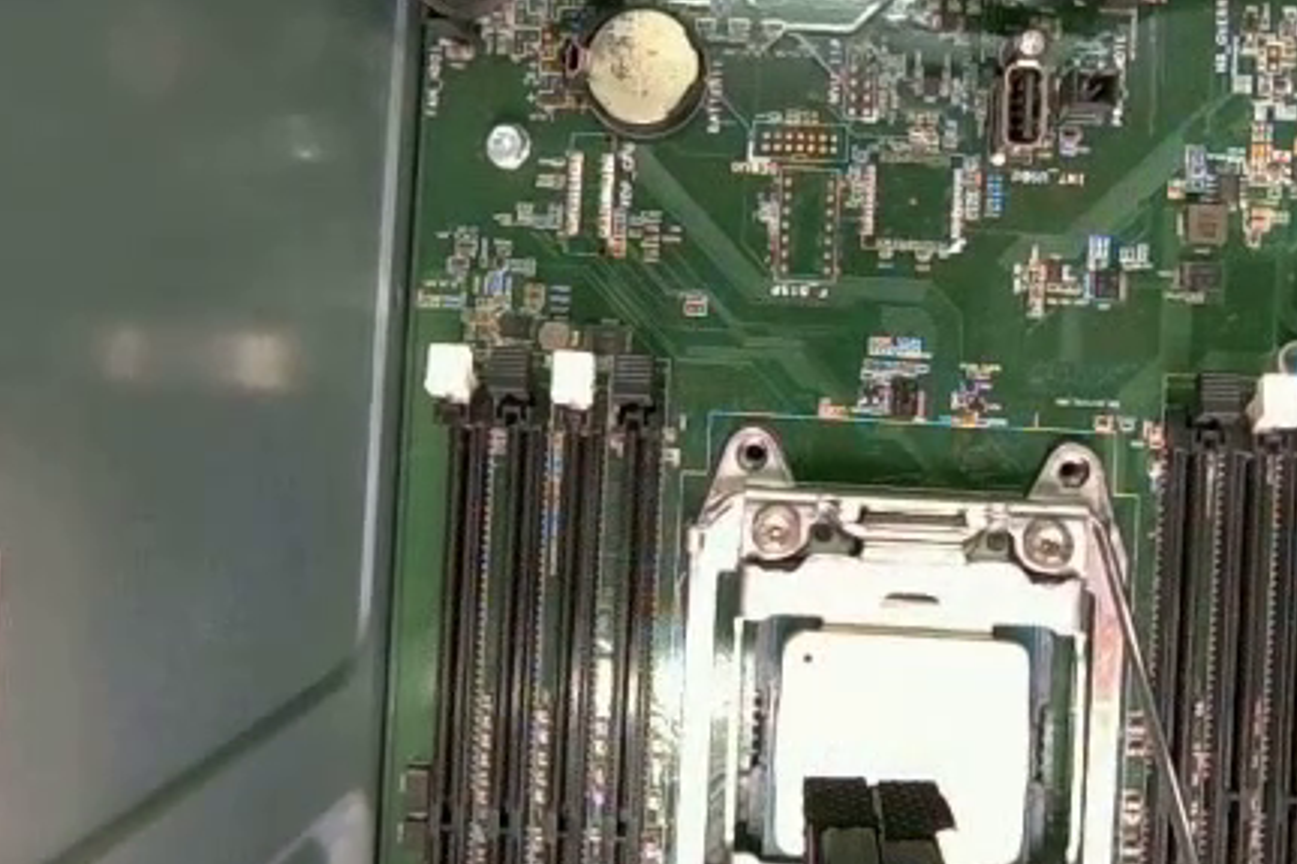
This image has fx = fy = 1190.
[request] From where this photo was taken, how far away is the green motherboard?
[reply] The camera is 21.1 centimeters from the green motherboard.
[request] How far should the jaws open to grab the coin battery?
[reply] That'd be about 2.1 centimeters.
[request] The cpu cover is how far from the camera?
[reply] Approximately 20.3 centimeters.
